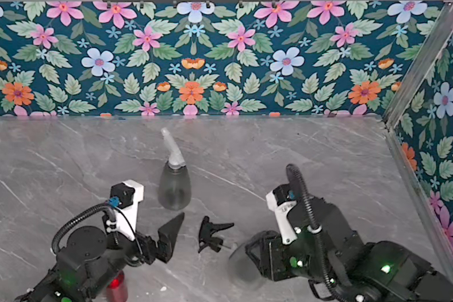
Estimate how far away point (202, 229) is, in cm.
98.9
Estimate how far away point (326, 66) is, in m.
1.138
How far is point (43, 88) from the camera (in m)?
1.181
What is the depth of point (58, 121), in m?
1.239
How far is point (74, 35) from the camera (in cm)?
105.9
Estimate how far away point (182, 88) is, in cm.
119.0
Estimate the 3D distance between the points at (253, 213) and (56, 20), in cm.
67.1
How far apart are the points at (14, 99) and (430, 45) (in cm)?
112.0
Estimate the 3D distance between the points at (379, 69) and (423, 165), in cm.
28.8
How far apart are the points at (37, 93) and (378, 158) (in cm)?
96.1
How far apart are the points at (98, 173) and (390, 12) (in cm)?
82.6
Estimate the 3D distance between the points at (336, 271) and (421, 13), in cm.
79.3
